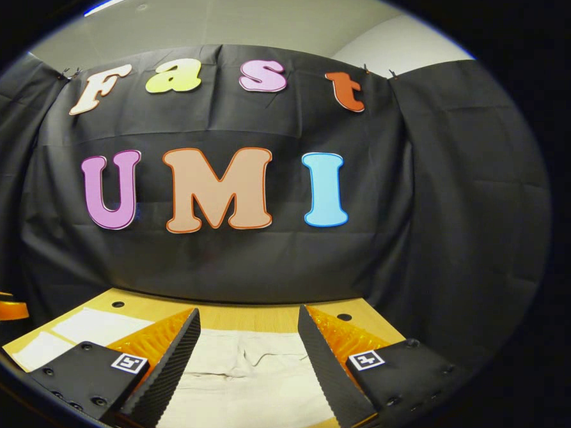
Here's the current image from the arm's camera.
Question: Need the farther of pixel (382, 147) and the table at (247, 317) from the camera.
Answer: pixel (382, 147)

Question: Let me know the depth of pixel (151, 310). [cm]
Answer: 53.3 cm

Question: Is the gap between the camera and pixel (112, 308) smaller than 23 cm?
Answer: nope

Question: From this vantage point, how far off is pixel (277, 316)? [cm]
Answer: 65.2 cm

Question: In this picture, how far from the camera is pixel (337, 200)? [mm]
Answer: 766 mm

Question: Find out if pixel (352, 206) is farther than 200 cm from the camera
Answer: nope

